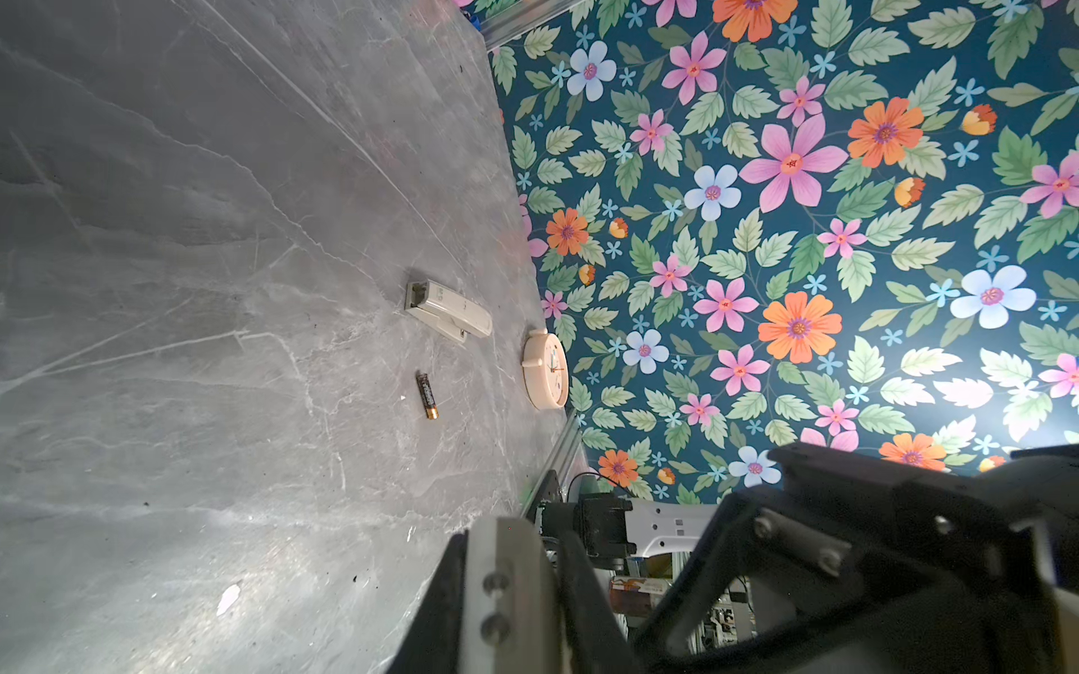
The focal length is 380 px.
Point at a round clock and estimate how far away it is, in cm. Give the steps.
Pixel: (545, 356)
Edge pixels: (538, 330), (552, 408)
Apparent span = sqrt((552 - 538)^2 + (408 - 330)^2) = 79 px
Actual span ≈ 12.6 cm
Depth = focal length * actual span / apparent span = 380 * 12.6 / 79 = 60.6 cm
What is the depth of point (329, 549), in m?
0.266
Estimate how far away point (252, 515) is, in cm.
22.4
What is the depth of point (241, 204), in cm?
24.5
